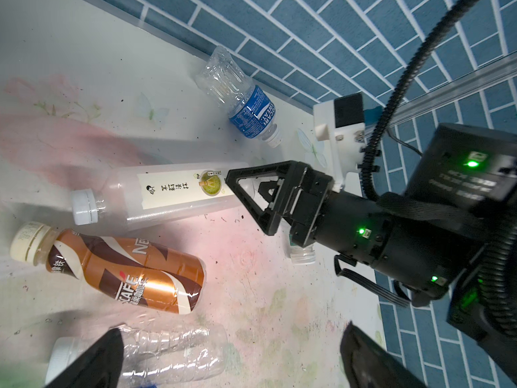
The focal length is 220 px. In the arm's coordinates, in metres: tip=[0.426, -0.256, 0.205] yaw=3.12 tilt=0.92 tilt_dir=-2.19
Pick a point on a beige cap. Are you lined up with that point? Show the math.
Beige cap: pixel (31, 235)
Going straight down, the gripper lands at: (135, 301)
Offset right in the picture ≈ -0.082 m
Offset up in the picture ≈ 0.052 m
Picture right, in the arm's axes = (cos(yaw), sin(yaw)) = (cos(3.12), sin(3.12)) = (-1.000, 0.022)
Picture up, in the arm's axes = (-sin(yaw), cos(yaw)) = (-0.022, -1.000)
Move = offset right · picture right + offset up · picture up = -0.082 · (-1.000, 0.022) + 0.052 · (-0.022, -1.000) = (0.081, -0.054) m
Target = tip + move = (0.426, -0.256) + (0.081, -0.054) = (0.507, -0.310) m
Distance to move = √(0.081² + (-0.054)²) = 0.097 m
Lined up (within 0.02 m)? 0.097 ≥ 0.02, so no
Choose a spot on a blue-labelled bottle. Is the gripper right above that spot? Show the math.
Blue-labelled bottle: pixel (223, 80)
Going straight down, the gripper lands at: (135, 301)
Offset right in the picture ≈ 0.092 m
Offset up in the picture ≈ 0.270 m
Picture right, in the arm's axes = (cos(yaw), sin(yaw)) = (cos(3.12), sin(3.12)) = (-1.000, 0.022)
Picture up, in the arm's axes = (-sin(yaw), cos(yaw)) = (-0.022, -1.000)
Move = offset right · picture right + offset up · picture up = 0.092 · (-1.000, 0.022) + 0.270 · (-0.022, -1.000) = (-0.098, -0.268) m
Target = tip + move = (0.426, -0.256) + (-0.098, -0.268) = (0.328, -0.524) m
Distance to move = √((-0.098)² + (-0.268)²) = 0.285 m
Lined up (within 0.02 m)? 0.285 ≥ 0.02, so no
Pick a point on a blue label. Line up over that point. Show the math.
Blue label: pixel (254, 117)
Going straight down, the gripper lands at: (135, 301)
Offset right in the picture ≈ 0.148 m
Offset up in the picture ≈ 0.234 m
Picture right, in the arm's axes = (cos(yaw), sin(yaw)) = (cos(3.12), sin(3.12)) = (-1.000, 0.022)
Picture up, in the arm's axes = (-sin(yaw), cos(yaw)) = (-0.022, -1.000)
Move = offset right · picture right + offset up · picture up = 0.148 · (-1.000, 0.022) + 0.234 · (-0.022, -1.000) = (-0.153, -0.231) m
Target = tip + move = (0.426, -0.256) + (-0.153, -0.231) = (0.273, -0.487) m
Distance to move = √((-0.153)² + (-0.231)²) = 0.277 m
Already lined up (within 0.02 m)? 0.277 ≥ 0.02, so no
